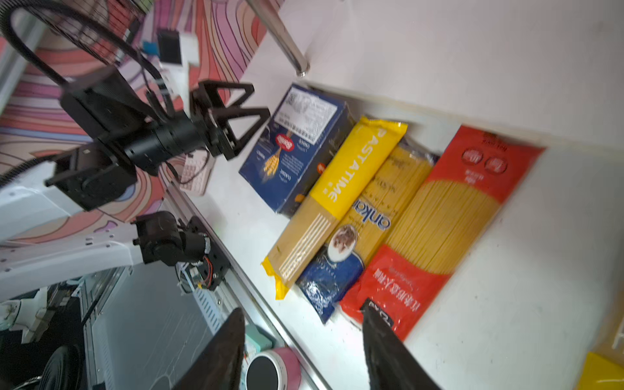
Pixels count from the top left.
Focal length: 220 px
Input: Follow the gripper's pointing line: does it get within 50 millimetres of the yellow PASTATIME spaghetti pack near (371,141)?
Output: no
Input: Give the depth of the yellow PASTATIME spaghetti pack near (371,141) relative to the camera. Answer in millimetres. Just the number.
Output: 343
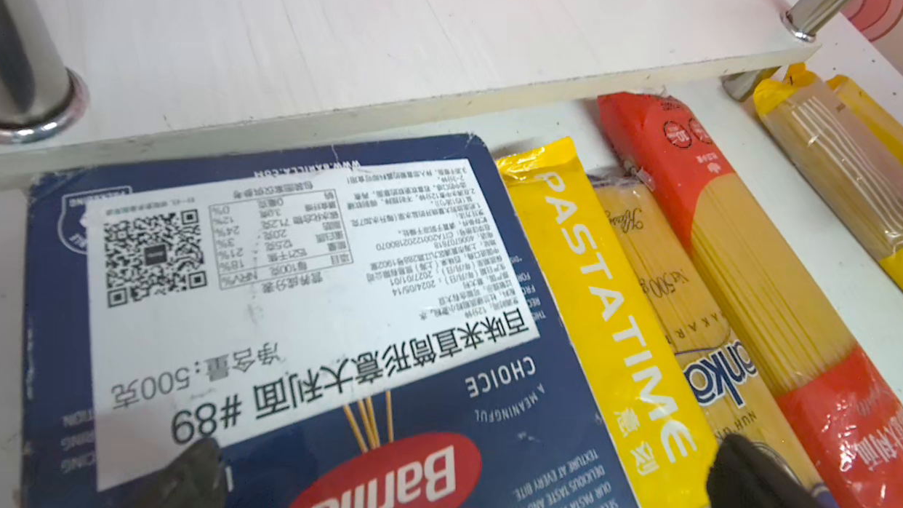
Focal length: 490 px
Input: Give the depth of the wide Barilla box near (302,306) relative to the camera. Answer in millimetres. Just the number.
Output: 133
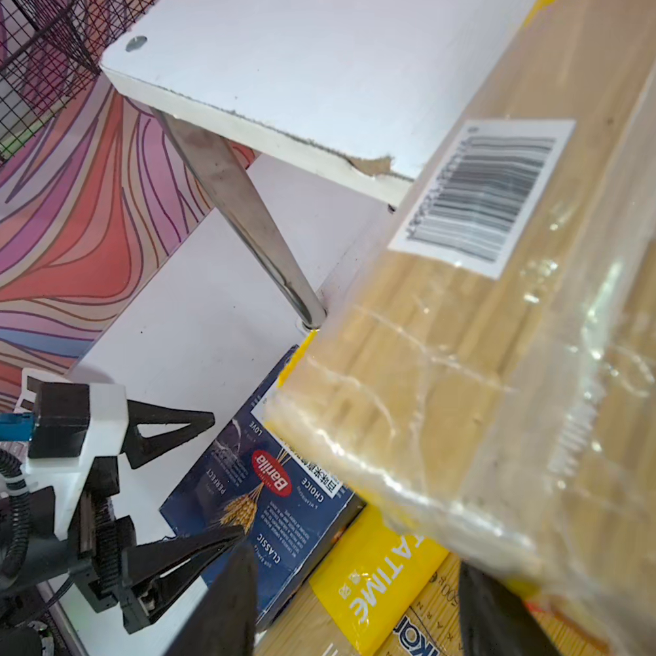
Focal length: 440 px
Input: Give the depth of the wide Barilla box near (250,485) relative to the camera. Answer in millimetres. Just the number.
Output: 402
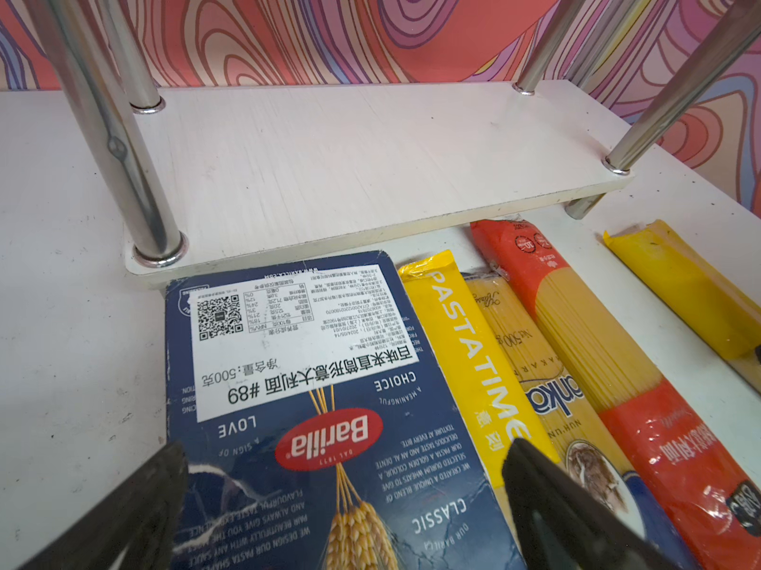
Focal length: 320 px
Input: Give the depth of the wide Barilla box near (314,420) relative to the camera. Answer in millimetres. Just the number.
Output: 152
